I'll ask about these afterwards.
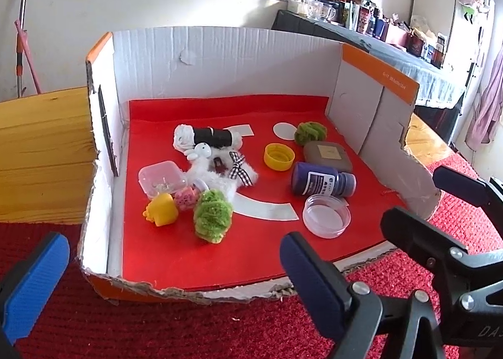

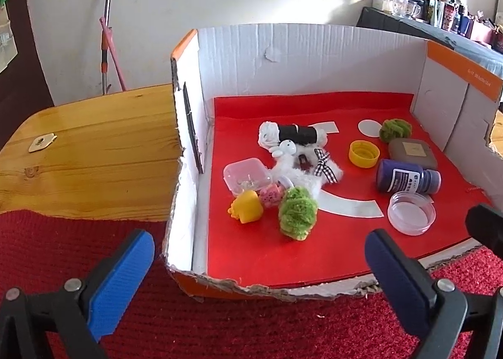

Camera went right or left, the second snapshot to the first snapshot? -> right
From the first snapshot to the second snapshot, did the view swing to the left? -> yes
